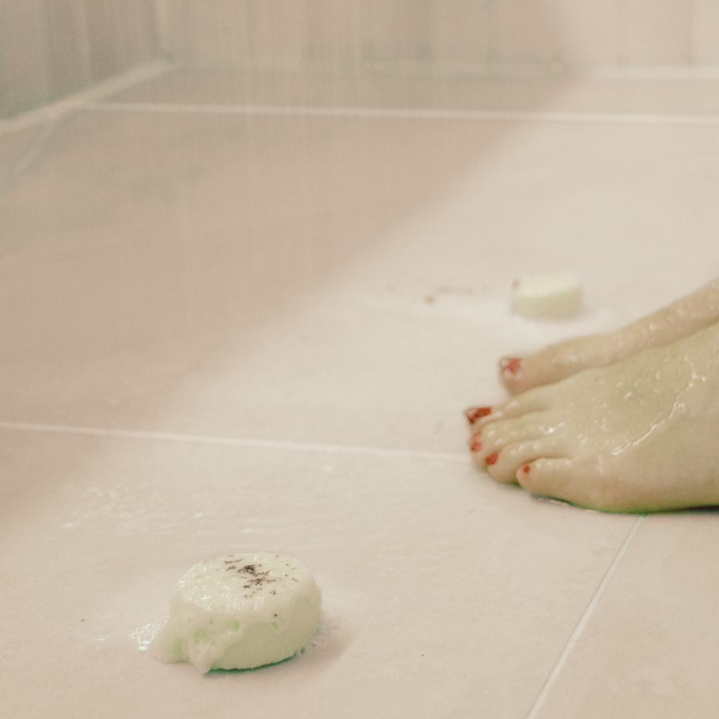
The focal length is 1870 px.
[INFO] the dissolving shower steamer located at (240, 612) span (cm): 6
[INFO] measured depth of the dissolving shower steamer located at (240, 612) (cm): 69
